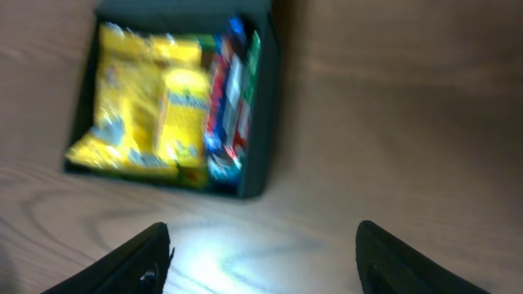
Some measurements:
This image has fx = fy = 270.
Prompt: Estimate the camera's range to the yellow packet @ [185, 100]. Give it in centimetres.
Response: Roughly 24.9 centimetres from the viewpoint.

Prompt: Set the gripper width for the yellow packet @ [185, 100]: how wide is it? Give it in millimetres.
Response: Just about 43 millimetres.

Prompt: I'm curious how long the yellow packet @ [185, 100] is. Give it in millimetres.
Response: About 92 millimetres, I think.

